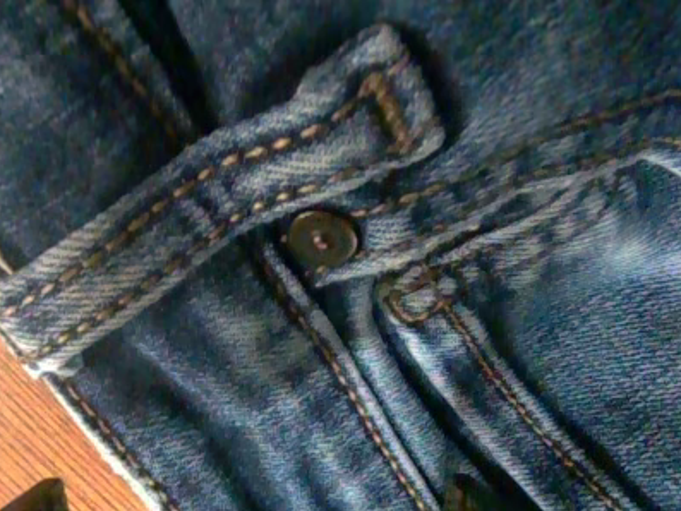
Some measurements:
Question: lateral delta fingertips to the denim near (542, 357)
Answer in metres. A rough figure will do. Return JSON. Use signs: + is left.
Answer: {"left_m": -0.05}

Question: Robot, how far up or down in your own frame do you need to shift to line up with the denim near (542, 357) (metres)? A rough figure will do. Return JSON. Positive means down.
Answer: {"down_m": -0.02}

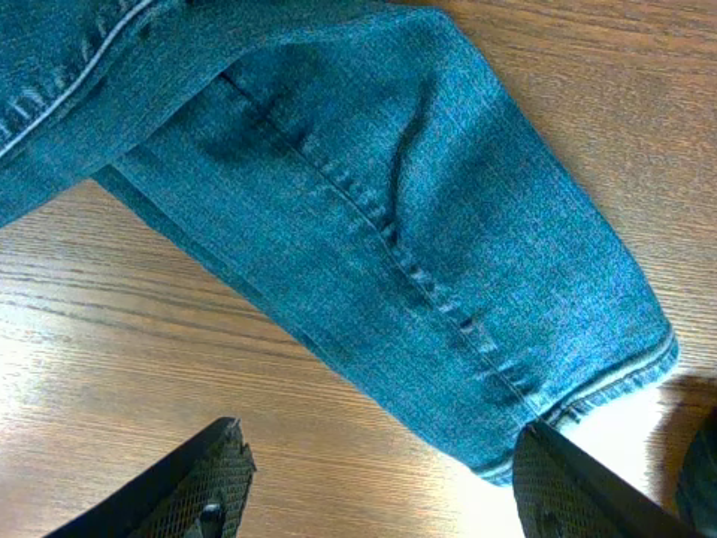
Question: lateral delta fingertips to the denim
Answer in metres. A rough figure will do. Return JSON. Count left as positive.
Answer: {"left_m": 0.03}

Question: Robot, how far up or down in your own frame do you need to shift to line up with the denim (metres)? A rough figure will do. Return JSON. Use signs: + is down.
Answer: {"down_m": -0.04}

